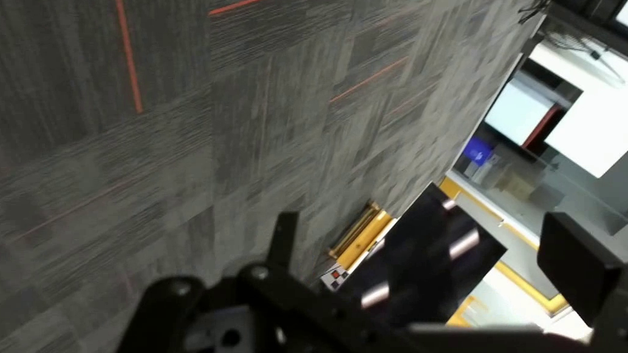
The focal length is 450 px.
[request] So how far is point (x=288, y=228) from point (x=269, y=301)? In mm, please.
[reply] About 40 millimeters.
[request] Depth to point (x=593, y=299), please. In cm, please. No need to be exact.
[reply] About 13 centimeters.
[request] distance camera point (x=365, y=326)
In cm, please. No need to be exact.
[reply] About 9 centimeters.
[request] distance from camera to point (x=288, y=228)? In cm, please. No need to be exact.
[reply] About 14 centimeters.
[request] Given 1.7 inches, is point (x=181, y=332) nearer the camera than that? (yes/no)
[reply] No.
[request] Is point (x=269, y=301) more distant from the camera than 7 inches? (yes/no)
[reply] No.
